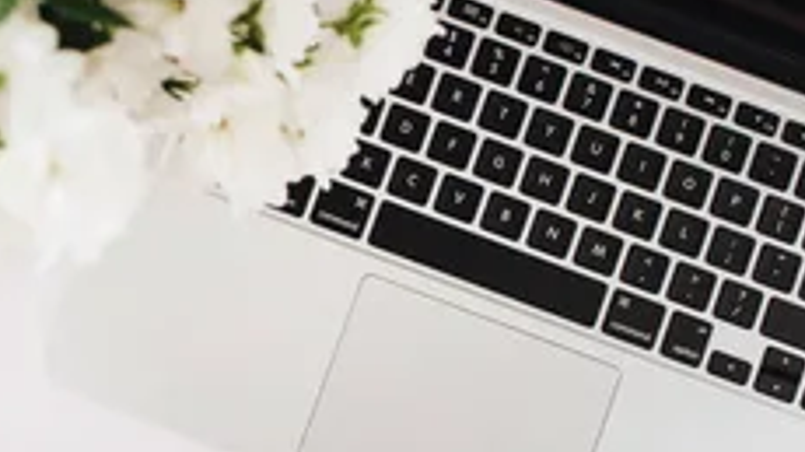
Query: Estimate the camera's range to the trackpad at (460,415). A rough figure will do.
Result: Roughly 1.2 m from the viewpoint.
